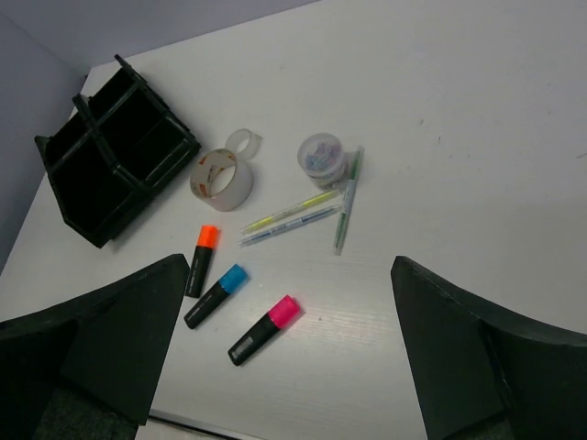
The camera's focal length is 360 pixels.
Give an estimate of the distance between the surface at (16, 354) and the surface at (219, 285). I need it in cm. Answer in a sentence. Answer: That's roughly 42.6 cm.
How much distance separates the camera from the surface at (219, 285) (cm)? Tell me briefly. Answer: Roughly 47.8 cm.
How far is the surface at (565, 91) from me, looking through this camera (cm)? Tell me briefly. Answer: Around 40.9 cm.
Could you estimate how far the surface at (42, 117) is from the camera (cm)? Tell me briefly. Answer: Looks like 84.6 cm.
Compare the surface at (175, 69) with the surface at (365, 229): which one is closer to the camera? Tell me briefly. Answer: Closer: the surface at (365, 229)
Estimate how far from the lens the surface at (16, 354) is. I need it in cm. Tell me briefly. Answer: Looks like 6.2 cm.
